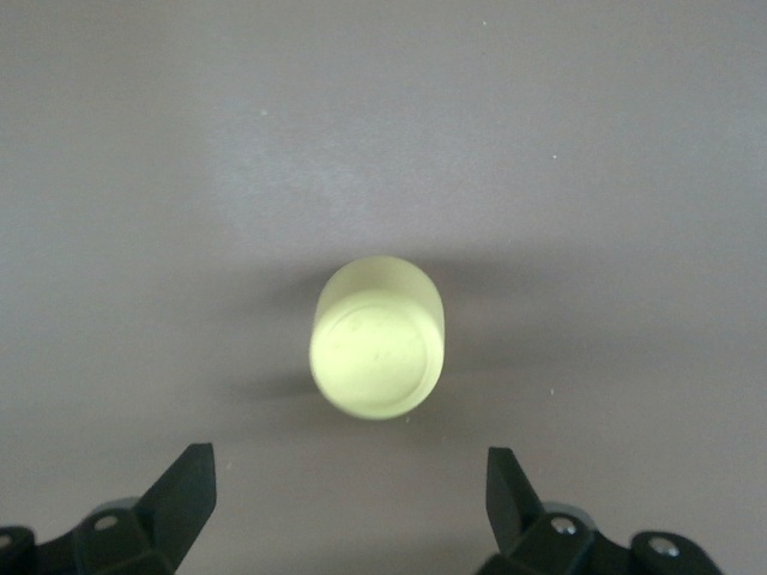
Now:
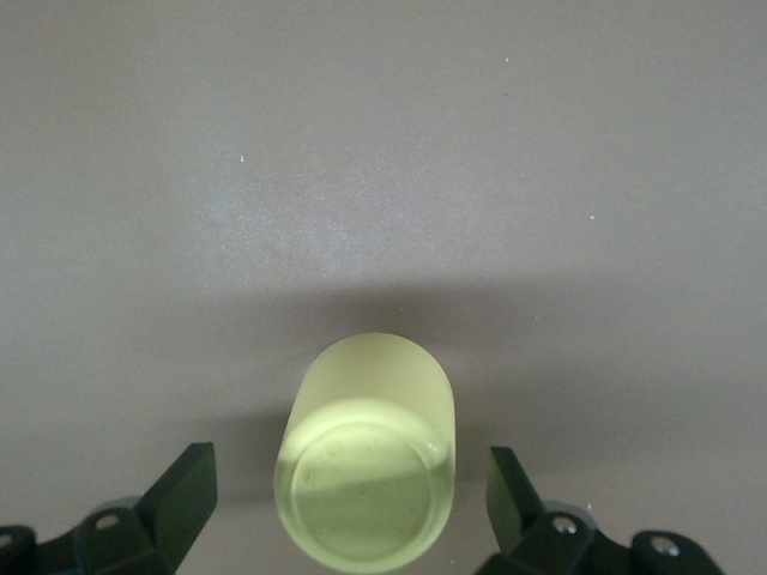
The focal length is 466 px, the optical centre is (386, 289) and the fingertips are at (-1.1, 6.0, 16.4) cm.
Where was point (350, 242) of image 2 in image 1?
[356, 181]
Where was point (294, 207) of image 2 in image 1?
[309, 152]
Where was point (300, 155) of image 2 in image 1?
[312, 107]
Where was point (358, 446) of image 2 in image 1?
[372, 323]
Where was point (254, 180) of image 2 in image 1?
[274, 130]
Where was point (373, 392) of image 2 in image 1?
[380, 286]
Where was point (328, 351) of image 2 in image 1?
[340, 271]
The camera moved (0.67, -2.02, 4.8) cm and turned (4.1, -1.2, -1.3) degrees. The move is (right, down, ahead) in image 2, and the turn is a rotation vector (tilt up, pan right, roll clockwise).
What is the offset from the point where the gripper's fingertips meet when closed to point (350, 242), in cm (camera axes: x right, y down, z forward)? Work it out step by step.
Match in image 1: (356, 181)
Lens distortion: small
Corrected for the turn = (356, 181) rotated by (-4.1, 1.2, 1.3) degrees = (368, 215)
Disparity in y = 215 − 242 = -27 px
Pixels from centre = 215 − 289 = -74 px
Depth = (focal length × move down − pixels from centre × move ahead) ÷ disparity = (466 × (-2.02) − (-74) × 4.8) ÷ (-27) = (-941.32 − (-355.2)) ÷ (-27) = -586.12 ÷ (-27) = 21.7 cm
Right of the camera = (x − centre x) × depth ÷ focal length = (350 − 386) × 21.7 ÷ 466 = -1.7 cm
Down from the camera = (y − centre y) × depth ÷ focal length = (242 − 289) × 21.7 ÷ 466 = -2.2 cm
Offset = (right, down, depth) − fingertips = (-1.7, -2.2, 21.7) − (-1.1, 6.0, 16.4) = (-0.6, -8.2, 5.3) cm
Is that point where the fingertips would close? no
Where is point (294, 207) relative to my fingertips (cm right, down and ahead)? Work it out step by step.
Match in image 1: (309, 152)
Lens distortion: small
Corrected for the turn = (309, 152) rotated by (-4.1, 1.2, 1.3) degrees = (323, 186)
Disparity in x = 323 − 294 = 29 px
Pixels from centre = 323 − 386 = -63 px
Depth = (focal length × move right − pixels from centre × move ahead) ÷ disparity = (466 × 0.67 − (-63) × 4.8) ÷ 29 = (312.22 − (-302.4)) ÷ 29 = 614.62 ÷ 29 = 21.2 cm
Right of the camera = (x − centre x) × depth ÷ focal length = (294 − 386) × 21.2 ÷ 466 = -4.2 cm
Down from the camera = (y − centre y) × depth ÷ focal length = (207 − 289) × 21.2 ÷ 466 = -3.7 cm
Offset = (right, down, depth) − fingertips = (-4.2, -3.7, 21.2) − (-1.1, 6.0, 16.4) = (-3.1, -9.7, 4.8) cm
Is that point where the fingertips would close? no
